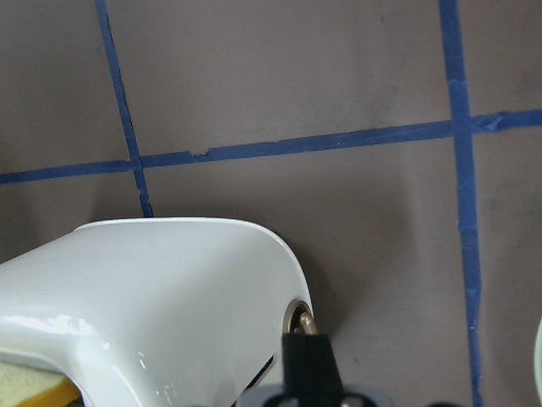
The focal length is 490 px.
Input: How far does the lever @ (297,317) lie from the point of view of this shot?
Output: 31.5 cm.
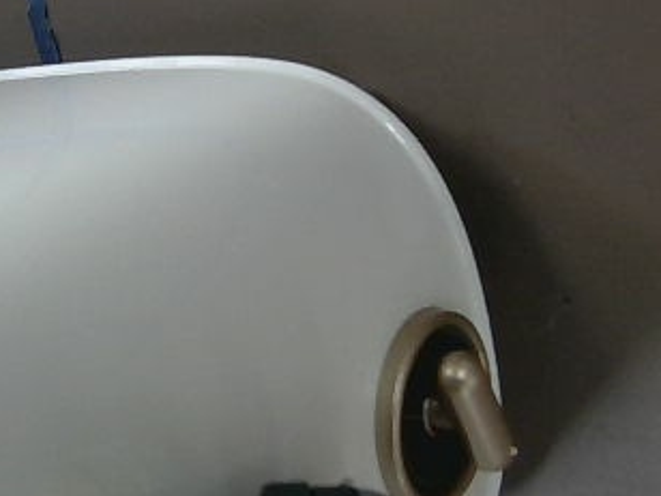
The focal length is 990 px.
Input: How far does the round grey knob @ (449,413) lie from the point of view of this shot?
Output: 19.5 cm.
